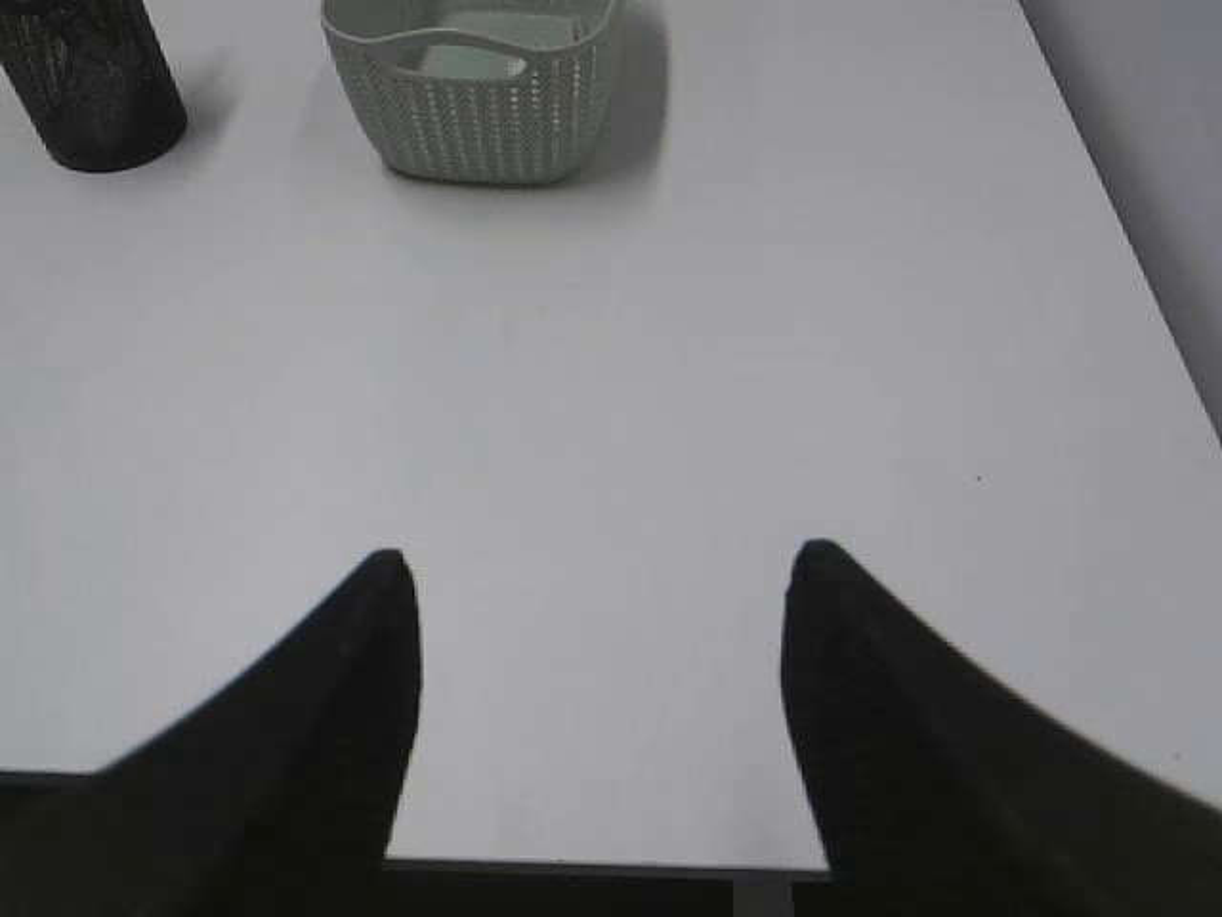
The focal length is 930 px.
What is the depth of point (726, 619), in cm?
35.7
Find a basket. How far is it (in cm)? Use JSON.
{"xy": [476, 85], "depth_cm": 45.6}
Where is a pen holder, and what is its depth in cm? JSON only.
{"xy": [84, 77], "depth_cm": 48.4}
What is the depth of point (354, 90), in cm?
48.1
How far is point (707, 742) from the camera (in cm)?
32.8
